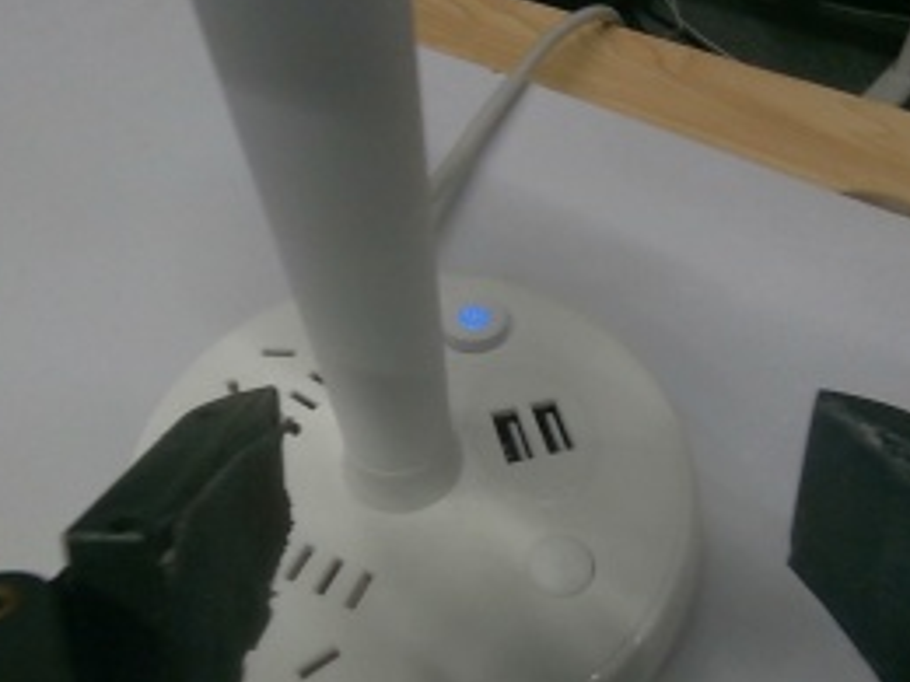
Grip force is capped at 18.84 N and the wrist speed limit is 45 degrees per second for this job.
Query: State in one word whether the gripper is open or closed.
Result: Open
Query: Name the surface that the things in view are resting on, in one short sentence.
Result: They are resting on a flat, pale surface with a light wooden edge.
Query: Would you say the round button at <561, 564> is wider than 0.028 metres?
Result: Nope
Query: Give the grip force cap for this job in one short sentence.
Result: The grip force is capped at 18.84 N.
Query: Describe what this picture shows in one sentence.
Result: A round white power strip with a central post, outlet slots, two USB ports and a glowing blue button sits between two dark gripper jaws.
